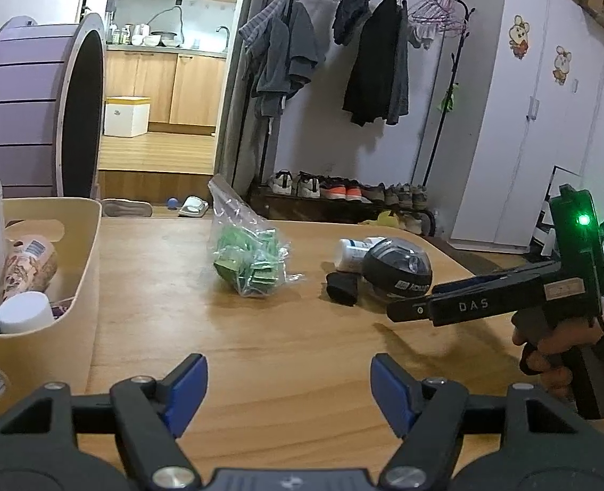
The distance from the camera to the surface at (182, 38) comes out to 3.44 m.
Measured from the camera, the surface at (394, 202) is 2.19 m away.
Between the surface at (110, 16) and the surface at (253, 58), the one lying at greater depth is the surface at (110, 16).
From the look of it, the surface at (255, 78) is 1.78 m from the camera.
